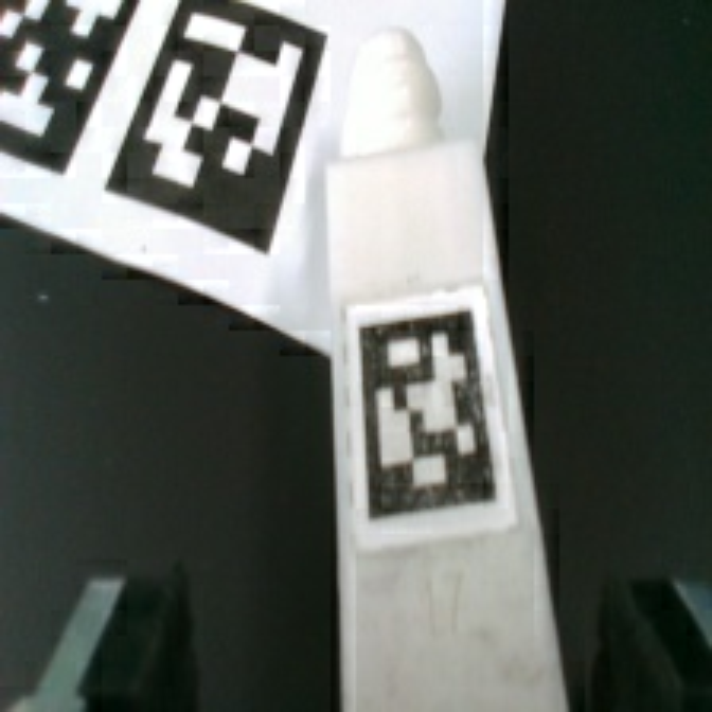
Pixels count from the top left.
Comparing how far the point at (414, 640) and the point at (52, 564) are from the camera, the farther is the point at (52, 564).
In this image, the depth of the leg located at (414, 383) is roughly 8.2 cm.
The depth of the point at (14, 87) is 14.8 cm.
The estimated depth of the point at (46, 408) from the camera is 11.7 cm.
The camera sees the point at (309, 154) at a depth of 13.6 cm.
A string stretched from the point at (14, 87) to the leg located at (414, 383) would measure 13.7 cm.
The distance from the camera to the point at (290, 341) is 11.9 cm.
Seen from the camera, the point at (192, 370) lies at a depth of 11.8 cm.
